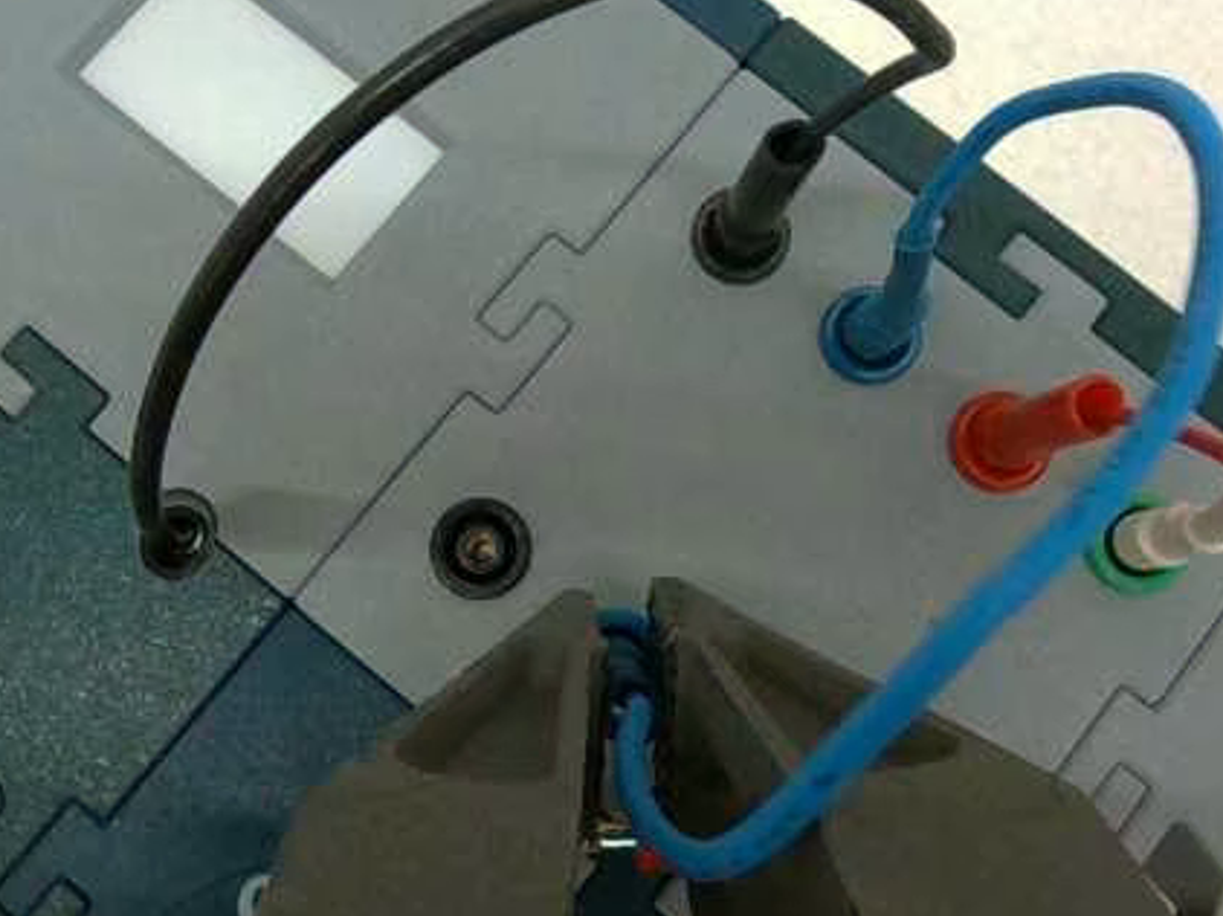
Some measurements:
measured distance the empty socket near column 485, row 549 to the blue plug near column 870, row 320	2 inches.
